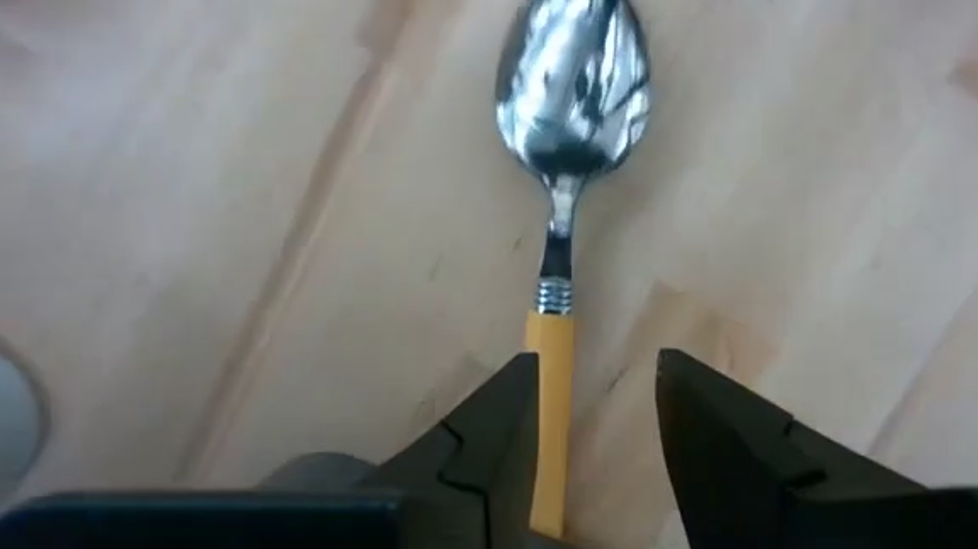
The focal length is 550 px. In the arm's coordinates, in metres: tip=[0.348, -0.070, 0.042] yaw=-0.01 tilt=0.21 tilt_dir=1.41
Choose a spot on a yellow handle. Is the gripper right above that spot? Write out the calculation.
Yellow handle: pixel (551, 390)
Going straight down, the gripper lands at: (579, 321)
Offset right in the image ≈ -0.009 m
Offset up in the image ≈ -0.018 m
Image right, in the arm's axes = (cos(yaw), sin(yaw)) = (cos(-0.01), sin(-0.01)) = (1.000, -0.010)
Image up, in the arm's axes = (-sin(yaw), cos(yaw)) = (0.010, 1.000)
Move = offset right × image right + offset up × image up = -0.009 × (1.000, -0.010) + (-0.018) × (0.010, 1.000) = (-0.009, -0.018) m
New position = tip + move = (0.348, -0.070) + (-0.009, -0.018) = (0.339, -0.088) m
Distance to move = √((-0.009)² + (-0.018)²) = 0.02012 m
Lined up (within 0.02 m)? 0.02012 ≥ 0.02, so no
